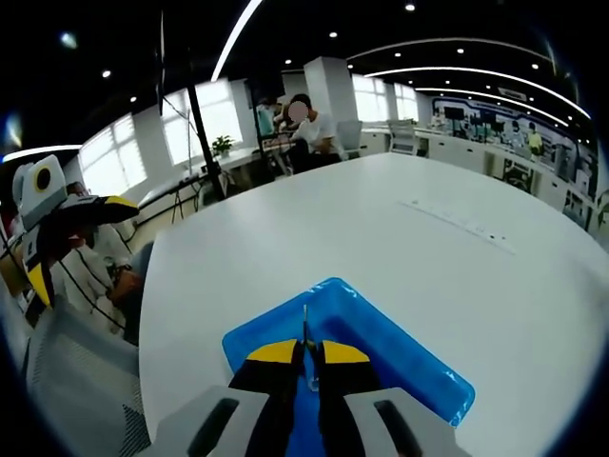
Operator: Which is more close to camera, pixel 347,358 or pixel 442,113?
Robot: pixel 347,358
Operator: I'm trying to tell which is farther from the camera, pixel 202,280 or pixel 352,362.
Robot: pixel 202,280
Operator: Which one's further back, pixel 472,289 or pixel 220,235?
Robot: pixel 220,235
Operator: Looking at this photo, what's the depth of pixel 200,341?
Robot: 19.7cm
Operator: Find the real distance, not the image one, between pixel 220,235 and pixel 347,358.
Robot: 40.4cm
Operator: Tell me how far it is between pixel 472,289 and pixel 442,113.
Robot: 541.3cm
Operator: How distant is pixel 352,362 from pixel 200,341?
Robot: 20.3cm
